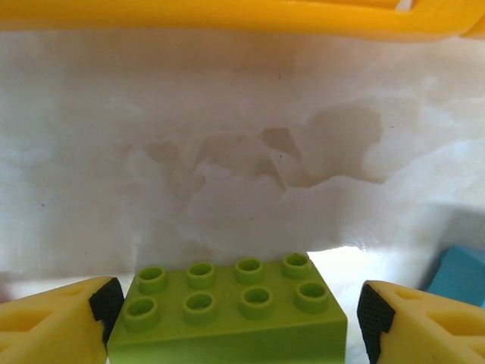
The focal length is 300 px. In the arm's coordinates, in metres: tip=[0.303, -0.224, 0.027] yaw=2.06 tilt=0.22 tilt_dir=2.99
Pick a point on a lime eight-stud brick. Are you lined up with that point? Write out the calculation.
Lime eight-stud brick: pixel (228, 314)
Spot straight below the gripper: (240, 293)
Gap right in the picture ≈ -0.004 m
Gap up in the picture ≈ 0.000 m
Picture right, in the arm's axes = (cos(yaw), sin(yaw)) = (cos(2.06), sin(2.06)) = (-0.470, 0.883)
Picture up, in the arm's axes = (-sin(yaw), cos(yaw)) = (-0.883, -0.470)
Move = gap right × picture right + gap up × picture up = -0.004 × (-0.470, 0.883) + 0.000 × (-0.883, -0.470) = (0.002, -0.004) m
Goal = tip + move = (0.303, -0.224) + (0.002, -0.004) = (0.305, -0.228) m
Length of the move = √(0.002² + (-0.004)²) = 0.004 m
Lined up (within 0.02 m)? 0.004 < 0.02, so yes
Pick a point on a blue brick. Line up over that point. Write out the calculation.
Blue brick: pixel (462, 268)
Spot straight below the gripper: (240, 293)
Gap right in the picture ≈ 0.079 m
Gap up in the picture ≈ 0.003 m
Picture right, in the arm's axes = (cos(yaw), sin(yaw)) = (cos(2.06), sin(2.06)) = (-0.470, 0.883)
Picture up, in the arm's axes = (-sin(yaw), cos(yaw)) = (-0.883, -0.470)
Move = gap right × picture right + gap up × picture up = 0.079 × (-0.470, 0.883) + 0.003 × (-0.883, -0.470) = (-0.040, 0.068) m
Goal = tip + move = (0.303, -0.224) + (-0.040, 0.068) = (0.263, -0.156) m
Length of the move = √((-0.040)² + 0.068²) = 0.079 m
Lined up already (within 0.02 m)? 0.079 ≥ 0.02, so no
